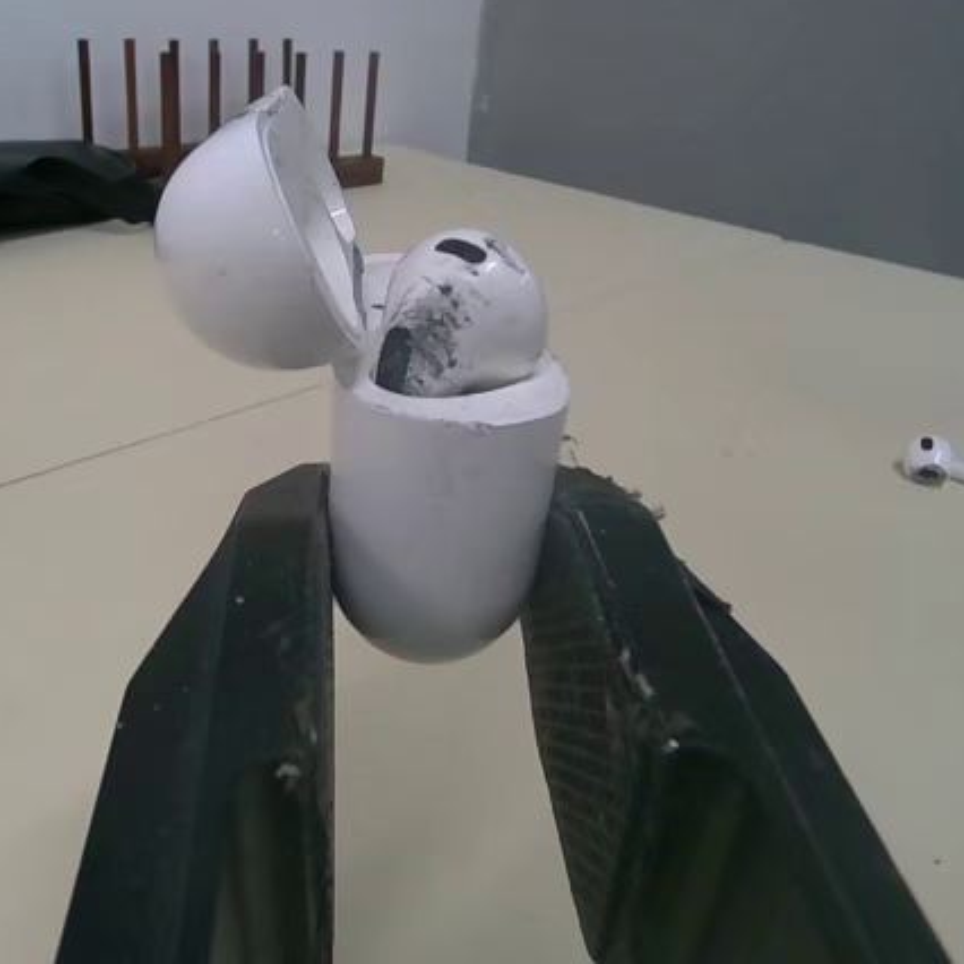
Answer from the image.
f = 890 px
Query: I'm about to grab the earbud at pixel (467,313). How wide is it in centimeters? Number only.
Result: 1.4
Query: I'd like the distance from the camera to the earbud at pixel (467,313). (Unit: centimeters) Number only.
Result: 7.3
